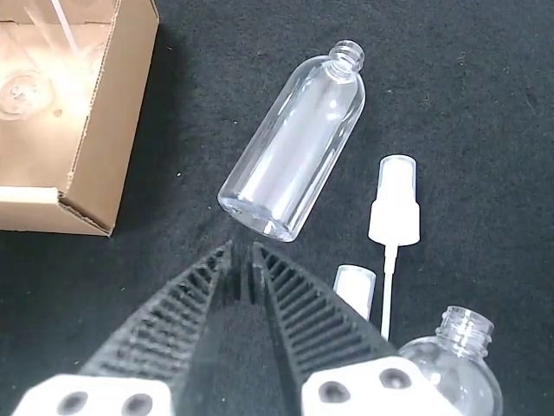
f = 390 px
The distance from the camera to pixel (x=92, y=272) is 8.0 inches.
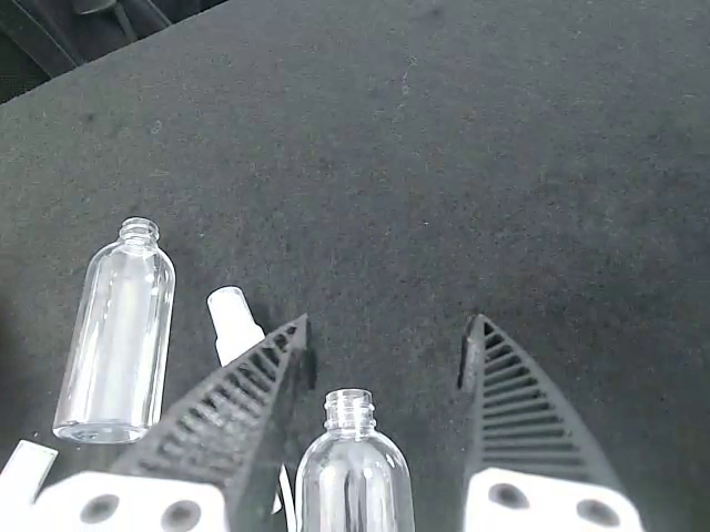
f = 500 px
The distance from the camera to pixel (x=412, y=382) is 8.3 inches.
